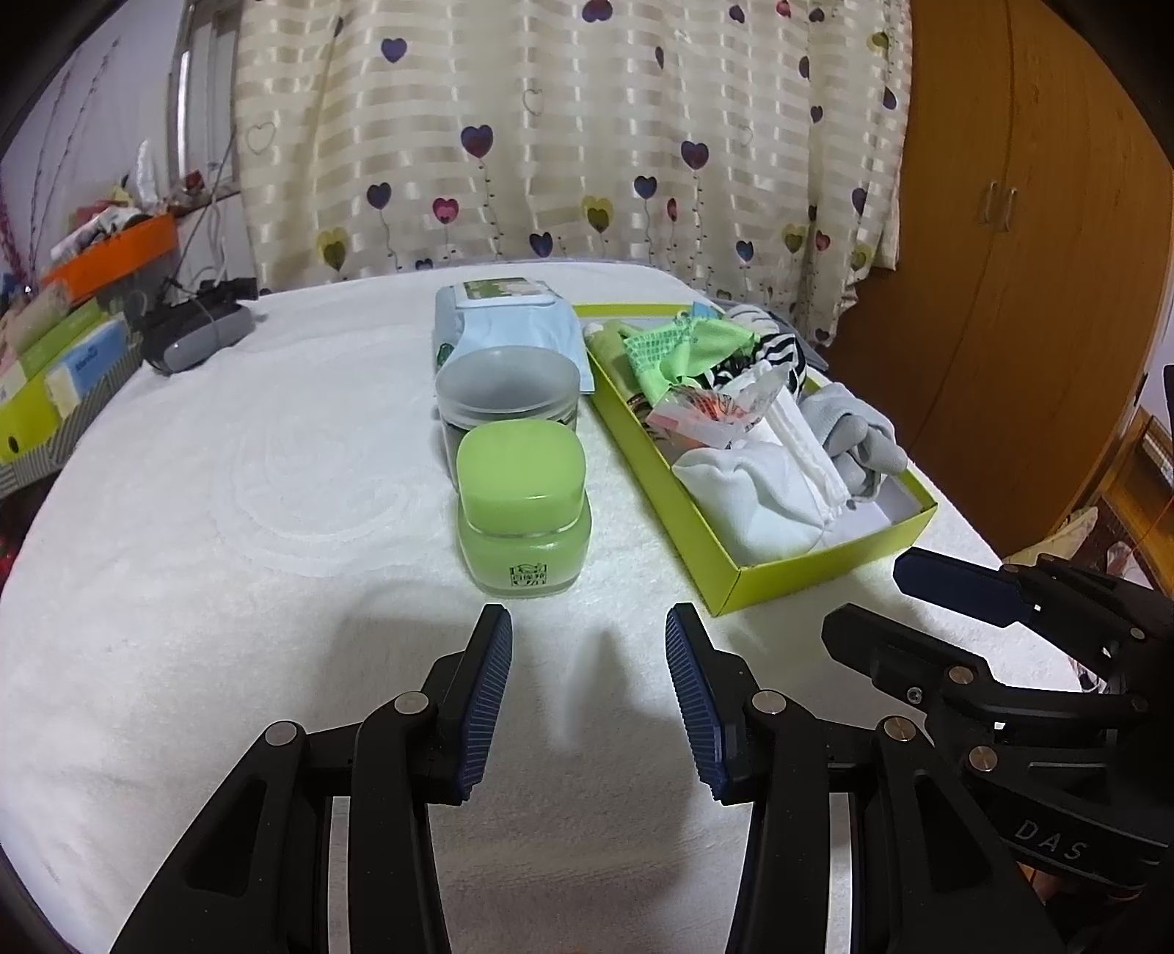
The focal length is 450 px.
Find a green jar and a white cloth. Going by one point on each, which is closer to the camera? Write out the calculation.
Green jar: at (523, 521), depth ≈ 15.3 cm
White cloth: at (242, 555), depth ≈ 18.4 cm
Comparison: 15.3 < 18.4
Closer to the camera: green jar
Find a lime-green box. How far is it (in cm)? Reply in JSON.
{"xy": [727, 588], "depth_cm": 16.9}
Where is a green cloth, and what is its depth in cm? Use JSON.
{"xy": [670, 352], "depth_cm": 25.3}
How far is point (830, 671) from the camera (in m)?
0.16
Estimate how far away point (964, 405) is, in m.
0.69
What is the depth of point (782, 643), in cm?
17.5
